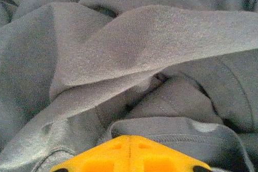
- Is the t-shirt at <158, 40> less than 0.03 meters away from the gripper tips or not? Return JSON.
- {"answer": false}
